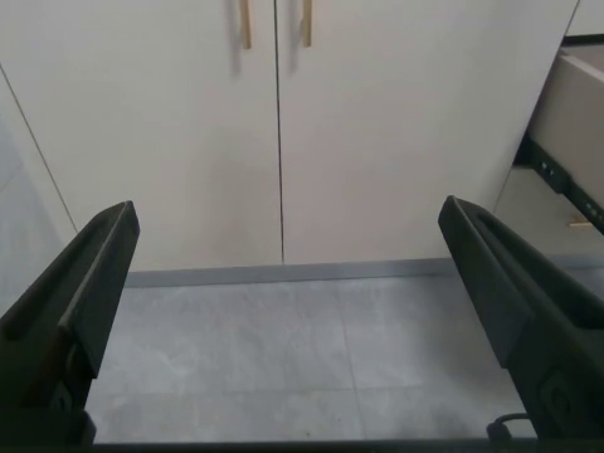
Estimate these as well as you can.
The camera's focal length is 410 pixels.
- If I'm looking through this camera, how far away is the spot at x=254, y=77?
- 564mm
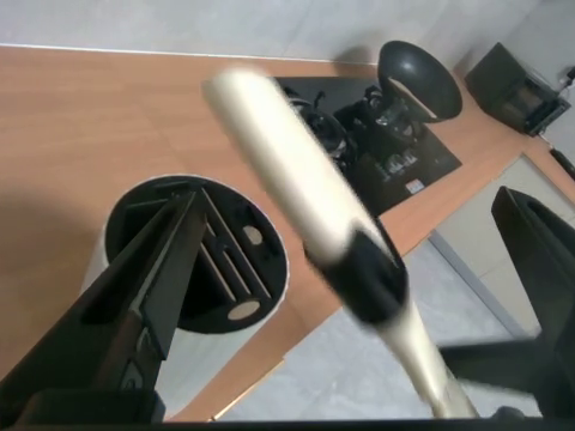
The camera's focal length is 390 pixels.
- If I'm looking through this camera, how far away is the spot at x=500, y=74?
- 1389mm
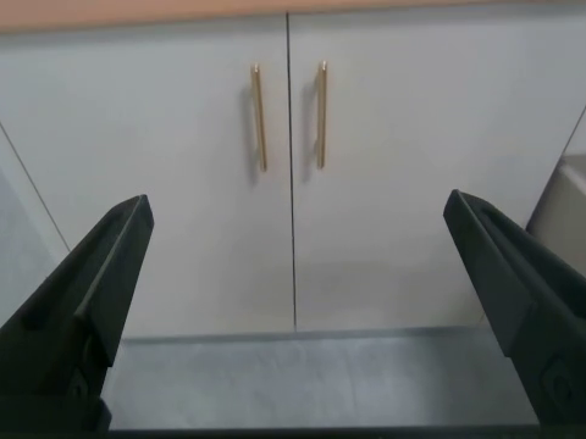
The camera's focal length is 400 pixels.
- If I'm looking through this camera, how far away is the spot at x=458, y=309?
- 808mm
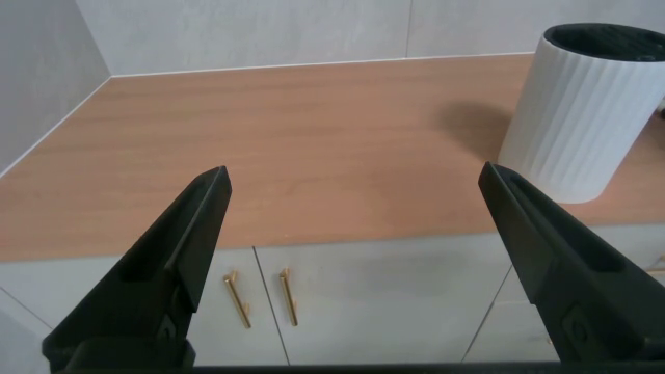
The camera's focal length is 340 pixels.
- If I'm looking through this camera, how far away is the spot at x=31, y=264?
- 431mm
